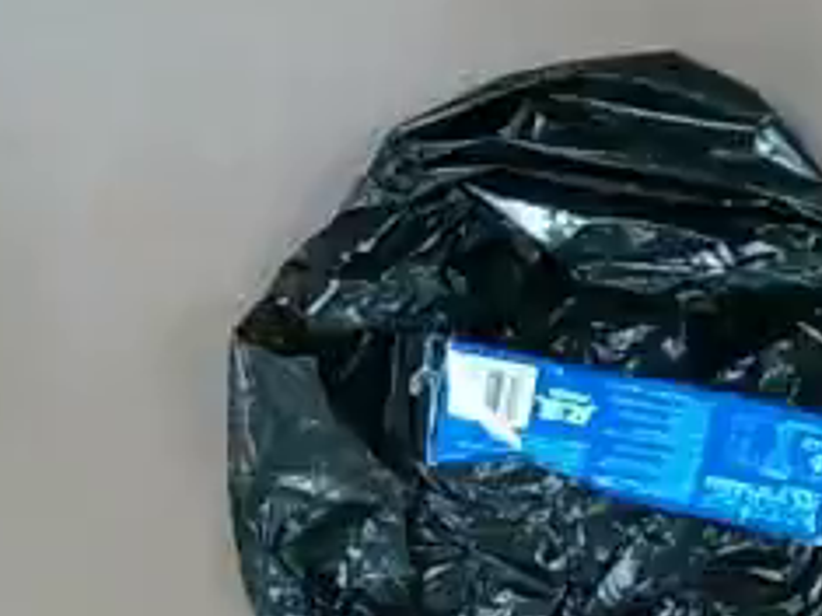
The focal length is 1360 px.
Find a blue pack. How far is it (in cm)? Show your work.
Pixel: (757, 463)
Edges: (635, 500), (660, 380)
Span in the image = √((660 − 635)² + (500 − 380)²) = 123 px
Physical span ≈ 5.2 cm
Depth = focal length × physical span / span in the image = 1360 × 5.2 / 123 = 57.5 cm
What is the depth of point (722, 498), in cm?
57.8
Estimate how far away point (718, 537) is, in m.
0.632
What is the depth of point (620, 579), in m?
0.641
